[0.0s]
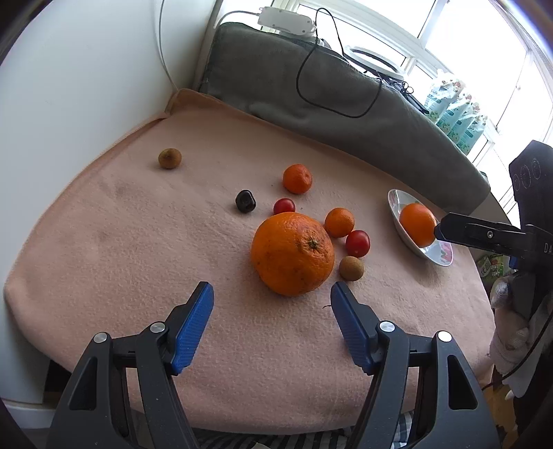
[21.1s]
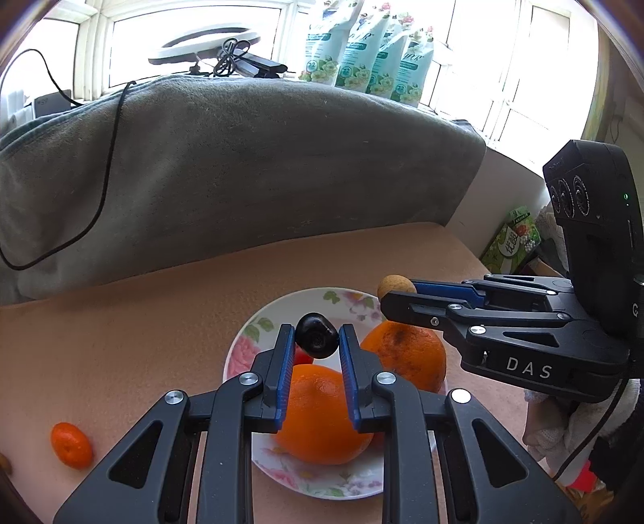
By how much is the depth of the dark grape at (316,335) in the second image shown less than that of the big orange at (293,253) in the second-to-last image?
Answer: 1.5 inches.
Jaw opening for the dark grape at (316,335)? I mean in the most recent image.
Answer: 0.9 inches.
